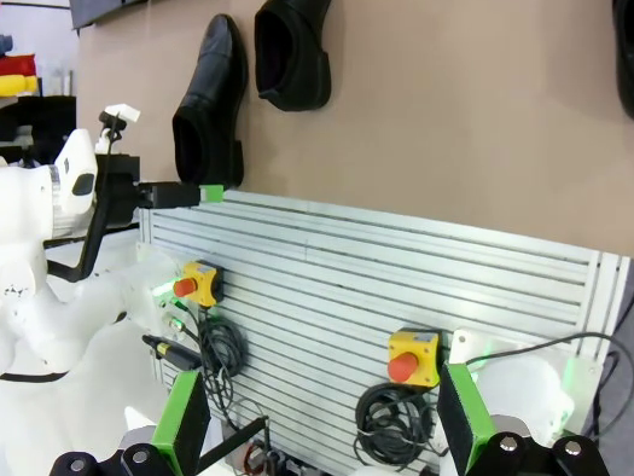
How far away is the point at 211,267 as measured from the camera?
95.0 centimetres

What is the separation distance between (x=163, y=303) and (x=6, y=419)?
26.32 inches

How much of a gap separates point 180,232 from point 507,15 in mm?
821

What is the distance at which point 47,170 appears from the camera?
0.426 metres

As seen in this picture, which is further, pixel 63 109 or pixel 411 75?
pixel 63 109

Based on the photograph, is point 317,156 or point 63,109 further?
point 63,109

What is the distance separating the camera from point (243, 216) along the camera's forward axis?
2.857ft

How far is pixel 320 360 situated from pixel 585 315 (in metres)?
0.491

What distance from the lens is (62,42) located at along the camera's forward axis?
261.3 centimetres

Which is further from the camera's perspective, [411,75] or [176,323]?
[176,323]

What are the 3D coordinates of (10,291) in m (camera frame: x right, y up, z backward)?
(-0.359, -0.060, -0.425)

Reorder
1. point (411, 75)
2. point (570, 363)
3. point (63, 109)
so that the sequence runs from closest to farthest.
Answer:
point (411, 75) → point (570, 363) → point (63, 109)

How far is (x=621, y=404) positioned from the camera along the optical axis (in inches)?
43.86

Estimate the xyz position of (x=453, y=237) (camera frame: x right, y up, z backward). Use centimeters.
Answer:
(20.4, 0.2, -63.9)

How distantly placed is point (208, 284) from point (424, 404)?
494 mm

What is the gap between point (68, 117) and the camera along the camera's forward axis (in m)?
1.850

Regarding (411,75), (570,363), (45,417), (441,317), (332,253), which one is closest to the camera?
(411,75)

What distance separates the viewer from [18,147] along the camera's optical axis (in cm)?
161.4

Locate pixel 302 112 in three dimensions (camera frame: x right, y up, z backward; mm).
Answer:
(-20, 171, -585)

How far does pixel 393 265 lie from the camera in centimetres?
70.4

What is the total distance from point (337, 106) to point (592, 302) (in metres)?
0.445

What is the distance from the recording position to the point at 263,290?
87.9cm

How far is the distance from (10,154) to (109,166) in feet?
5.379
